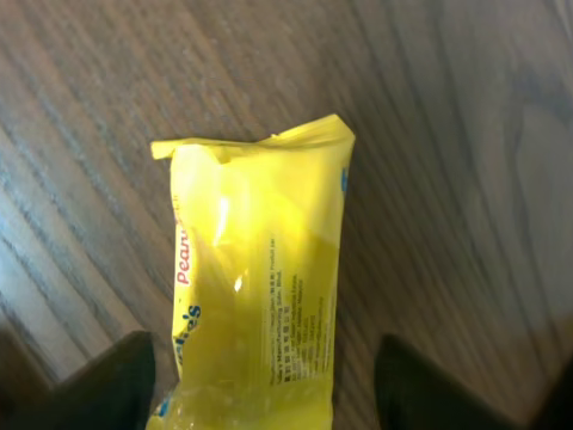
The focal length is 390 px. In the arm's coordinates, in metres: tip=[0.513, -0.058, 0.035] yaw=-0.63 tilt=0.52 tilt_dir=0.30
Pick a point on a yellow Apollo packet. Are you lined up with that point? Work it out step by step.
Yellow Apollo packet: pixel (257, 191)
Spot straight below the gripper: (248, 340)
Gap right in the picture: about 0.003 m
Gap up in the picture: about 0.040 m
Picture right, in the arm's axes = (cos(yaw), sin(yaw)) = (cos(-0.63), sin(-0.63)) = (0.808, -0.589)
Picture up, in the arm's axes = (-sin(yaw), cos(yaw)) = (0.589, 0.808)
Move = gap right * picture right + gap up * picture up = 0.003 * (0.808, -0.589) + 0.040 * (0.589, 0.808) = (0.026, 0.031) m
New position = tip + move = (0.513, -0.058) + (0.026, 0.031) = (0.539, -0.027) m
Distance to move = sqrt(0.026^2 + 0.031^2) = 0.040 m
Lined up (within 0.02 m)? 0.040 >= 0.02, so no
